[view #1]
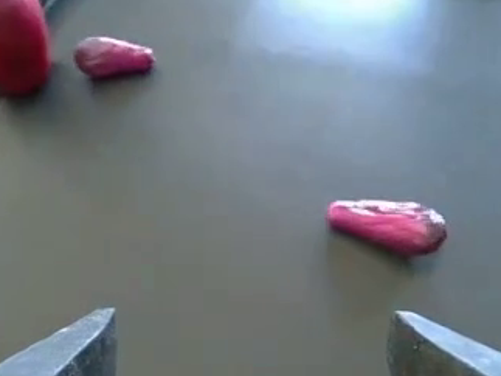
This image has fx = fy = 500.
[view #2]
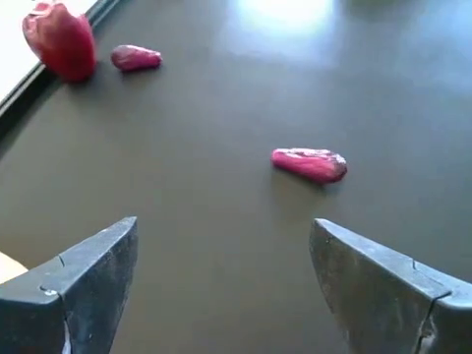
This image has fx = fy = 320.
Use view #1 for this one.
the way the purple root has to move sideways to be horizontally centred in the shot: left.
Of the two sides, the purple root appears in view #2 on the right.
